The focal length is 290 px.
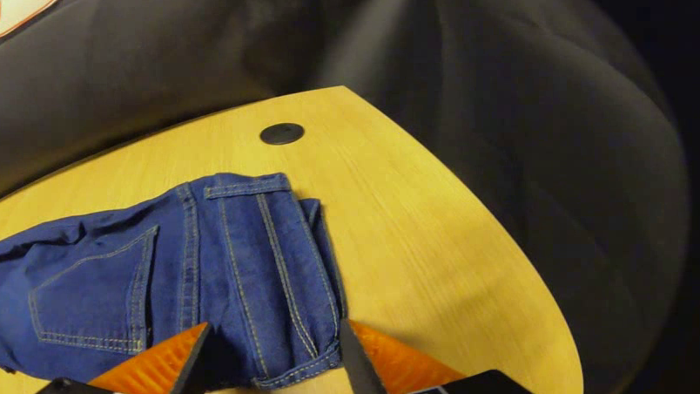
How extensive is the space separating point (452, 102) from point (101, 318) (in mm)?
665

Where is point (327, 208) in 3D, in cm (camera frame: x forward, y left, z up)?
(23.9, 1.9, -1.1)

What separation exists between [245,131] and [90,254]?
10.28 inches

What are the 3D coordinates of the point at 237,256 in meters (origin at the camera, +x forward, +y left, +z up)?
(0.162, 0.070, -0.043)

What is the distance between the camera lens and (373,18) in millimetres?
406

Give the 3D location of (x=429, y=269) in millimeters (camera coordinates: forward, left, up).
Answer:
(193, -61, -58)

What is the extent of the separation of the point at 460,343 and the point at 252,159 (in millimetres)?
284

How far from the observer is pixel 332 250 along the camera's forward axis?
201 mm

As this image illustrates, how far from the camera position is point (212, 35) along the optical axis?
0.302 metres

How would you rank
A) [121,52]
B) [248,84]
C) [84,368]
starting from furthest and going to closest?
1. [248,84]
2. [121,52]
3. [84,368]

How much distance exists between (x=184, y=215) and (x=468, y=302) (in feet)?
0.750

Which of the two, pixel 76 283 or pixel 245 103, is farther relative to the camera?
pixel 245 103

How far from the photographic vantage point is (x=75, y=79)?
22.2 centimetres

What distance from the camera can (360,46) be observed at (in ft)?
1.438

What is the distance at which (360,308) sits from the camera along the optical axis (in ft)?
0.551

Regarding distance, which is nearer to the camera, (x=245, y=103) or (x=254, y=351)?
(x=254, y=351)

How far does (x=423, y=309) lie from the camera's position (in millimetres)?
168

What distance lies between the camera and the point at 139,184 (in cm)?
26.3

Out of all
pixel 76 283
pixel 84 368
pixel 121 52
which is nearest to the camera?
pixel 84 368

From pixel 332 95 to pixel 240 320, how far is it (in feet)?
1.348

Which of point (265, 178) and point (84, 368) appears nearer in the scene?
point (84, 368)

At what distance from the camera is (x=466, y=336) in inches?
6.00

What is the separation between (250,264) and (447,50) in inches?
22.92
